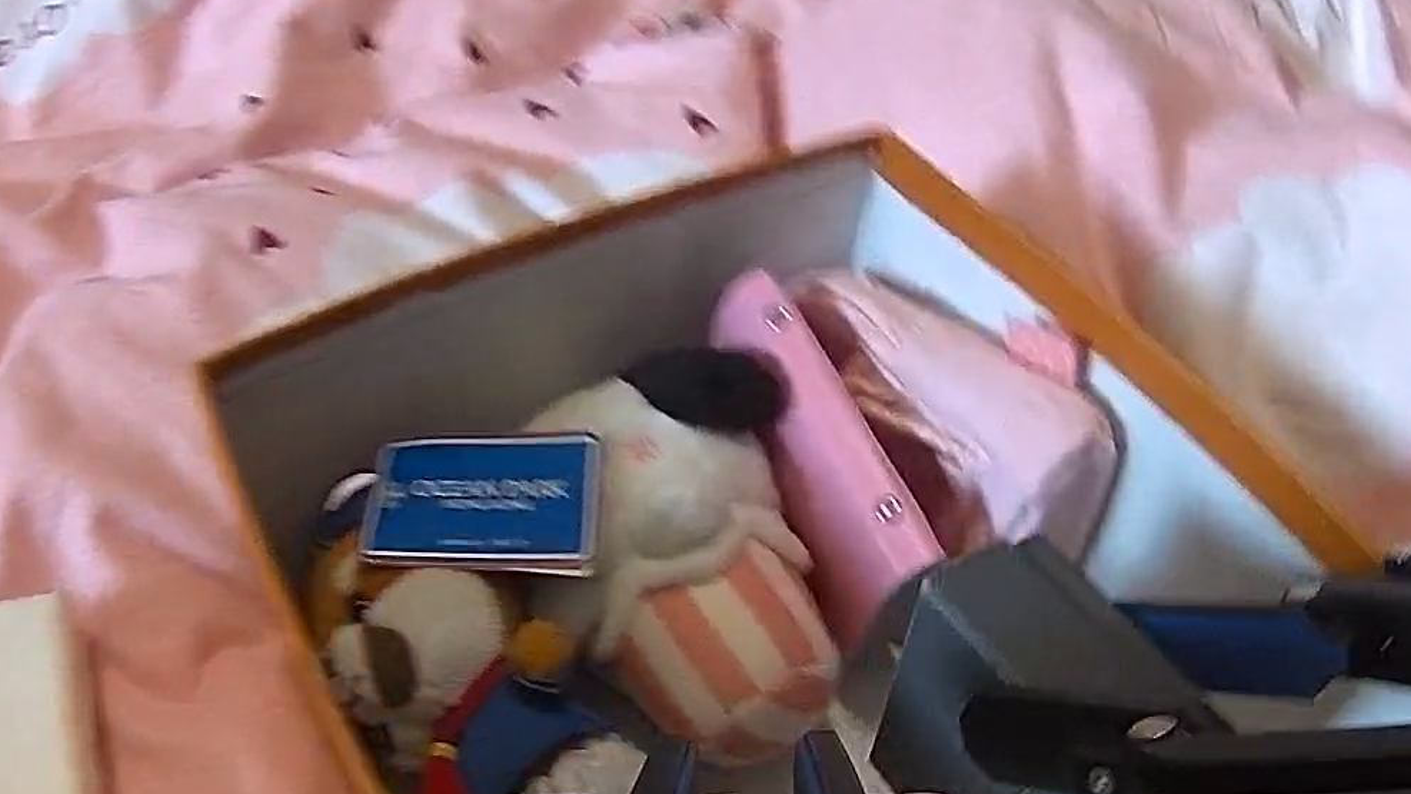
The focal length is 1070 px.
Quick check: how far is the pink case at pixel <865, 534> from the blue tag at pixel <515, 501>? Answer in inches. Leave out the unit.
3.5

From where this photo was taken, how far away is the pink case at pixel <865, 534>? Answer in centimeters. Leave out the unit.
27.2

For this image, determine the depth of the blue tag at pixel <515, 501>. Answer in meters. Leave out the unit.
0.262

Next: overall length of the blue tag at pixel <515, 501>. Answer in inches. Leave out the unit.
2.3

